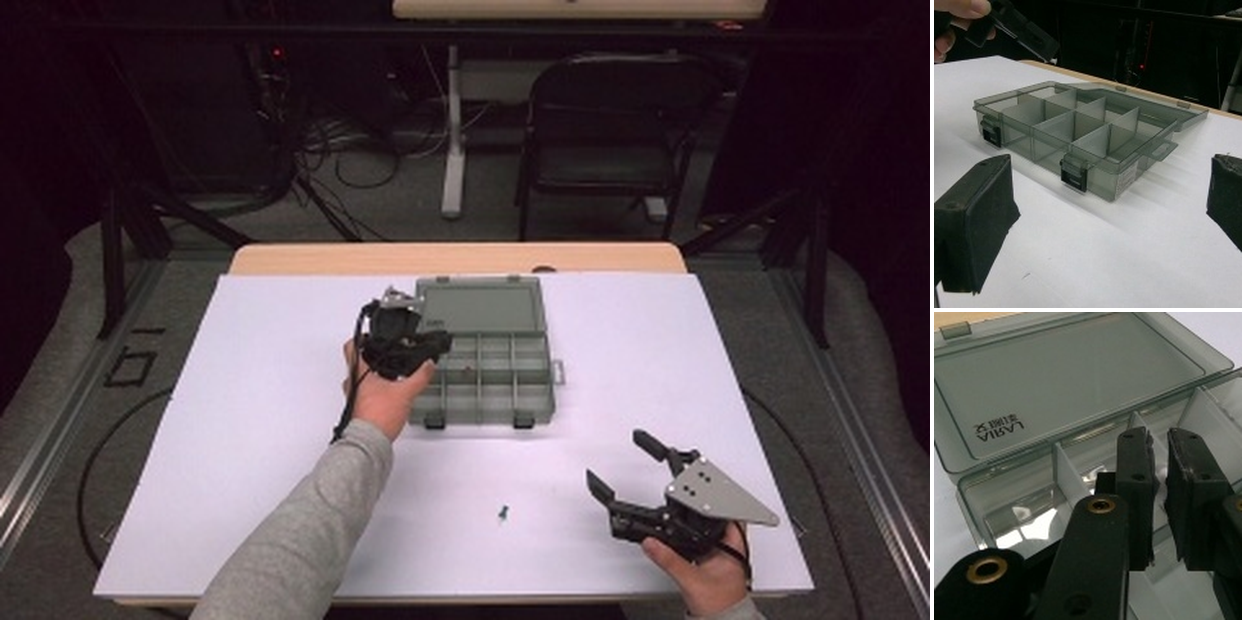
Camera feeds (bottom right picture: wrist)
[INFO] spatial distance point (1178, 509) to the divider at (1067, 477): 3.8in.
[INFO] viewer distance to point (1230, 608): 2.8in.
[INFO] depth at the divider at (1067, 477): 6.9in.
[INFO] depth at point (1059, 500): 7.8in.
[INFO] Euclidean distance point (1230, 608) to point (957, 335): 10.0in.
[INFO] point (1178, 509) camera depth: 3.3in.
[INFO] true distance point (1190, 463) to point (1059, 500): 4.9in.
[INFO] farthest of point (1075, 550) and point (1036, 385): Point (1036, 385).
